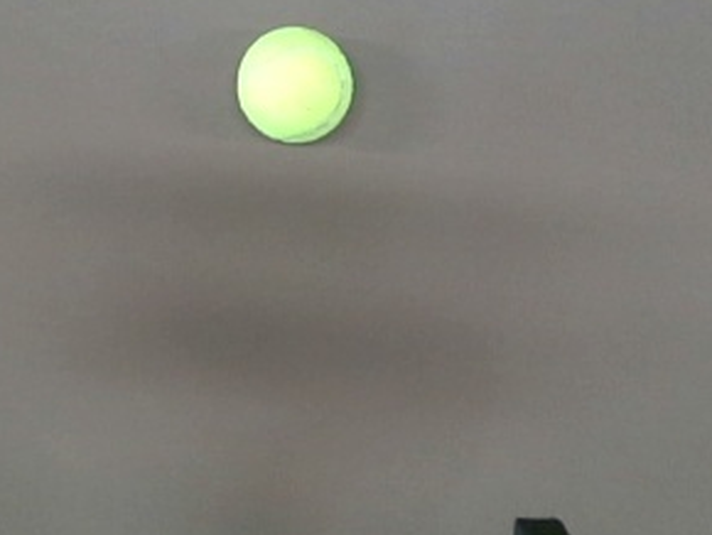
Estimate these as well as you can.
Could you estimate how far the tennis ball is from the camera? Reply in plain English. The tennis ball appears at a camera distance of 0.522 metres.
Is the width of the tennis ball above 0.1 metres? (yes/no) no
